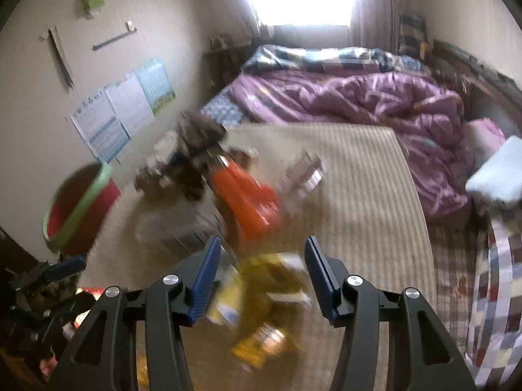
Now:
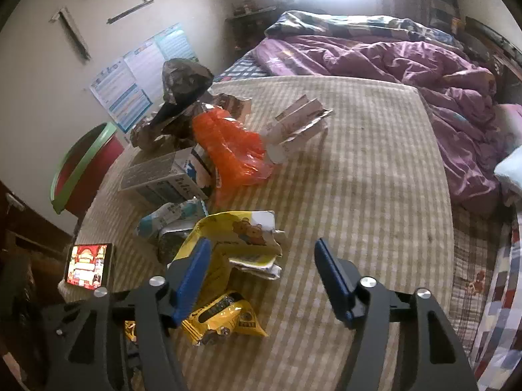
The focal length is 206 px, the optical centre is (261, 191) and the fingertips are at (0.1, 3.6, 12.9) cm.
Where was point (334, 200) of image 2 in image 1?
[337, 240]
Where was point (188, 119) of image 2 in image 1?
[199, 170]
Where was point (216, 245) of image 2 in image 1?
[256, 288]
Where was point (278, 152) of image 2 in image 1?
[289, 202]
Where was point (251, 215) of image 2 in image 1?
[279, 259]
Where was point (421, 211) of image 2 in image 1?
[405, 238]
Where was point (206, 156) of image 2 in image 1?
[225, 207]
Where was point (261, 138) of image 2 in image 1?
[274, 191]
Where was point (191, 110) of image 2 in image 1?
[202, 161]
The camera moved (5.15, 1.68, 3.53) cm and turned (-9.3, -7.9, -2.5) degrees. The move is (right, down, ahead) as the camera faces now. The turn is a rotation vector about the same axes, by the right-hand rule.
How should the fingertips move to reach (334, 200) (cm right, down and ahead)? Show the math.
Match in image 1: (337, 240)
Lens distortion: too large to triangulate
Depth by eye ≈ 18.6 cm
Right of the camera ≈ 6.9 cm
Down from the camera ≈ 0.9 cm
From the fingertips = (right, down, depth) - fingertips = (6.9, 0.9, 18.6) - (0.1, 3.6, 12.9) = (6.8, -2.7, 5.7) cm
Between the fingers? no
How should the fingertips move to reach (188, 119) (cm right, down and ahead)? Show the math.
Match in image 1: (199, 170)
Lens distortion: too large to triangulate
Depth by eye ≈ 25.4 cm
Right of the camera ≈ -10.0 cm
Down from the camera ≈ -9.8 cm
From the fingertips = (right, down, depth) - fingertips = (-10.0, -9.8, 25.4) - (0.1, 3.6, 12.9) = (-10.1, -13.4, 12.5) cm
Between the fingers? no
